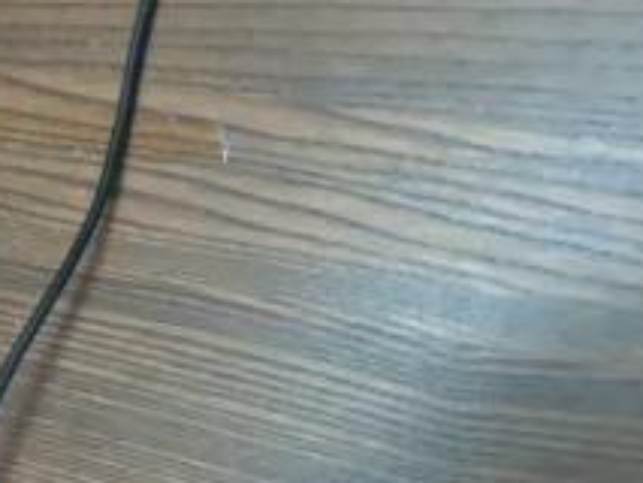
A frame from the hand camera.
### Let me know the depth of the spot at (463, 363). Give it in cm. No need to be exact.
I'd estimate 33 cm.

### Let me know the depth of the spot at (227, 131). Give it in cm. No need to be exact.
I'd estimate 35 cm.

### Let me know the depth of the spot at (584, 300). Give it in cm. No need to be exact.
I'd estimate 32 cm.

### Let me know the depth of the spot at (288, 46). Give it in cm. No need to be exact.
I'd estimate 35 cm.

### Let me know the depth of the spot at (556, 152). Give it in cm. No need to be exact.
I'd estimate 33 cm.

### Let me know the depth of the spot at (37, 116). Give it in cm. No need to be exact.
I'd estimate 37 cm.

